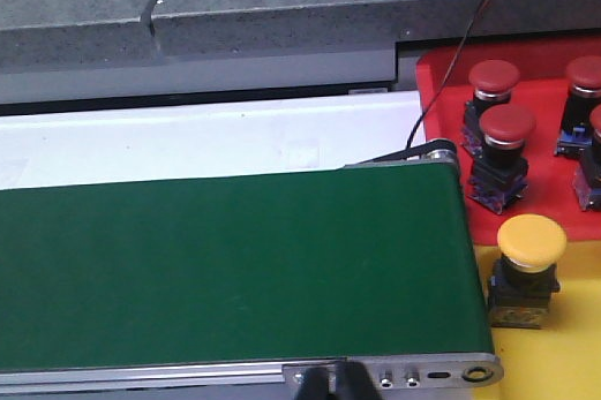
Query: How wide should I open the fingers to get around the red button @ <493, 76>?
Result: 3.7 cm
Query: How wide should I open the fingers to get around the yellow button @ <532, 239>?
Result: 3.5 cm
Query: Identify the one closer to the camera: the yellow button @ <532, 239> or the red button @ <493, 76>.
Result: the yellow button
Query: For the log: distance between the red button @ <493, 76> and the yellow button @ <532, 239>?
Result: 16.6 cm
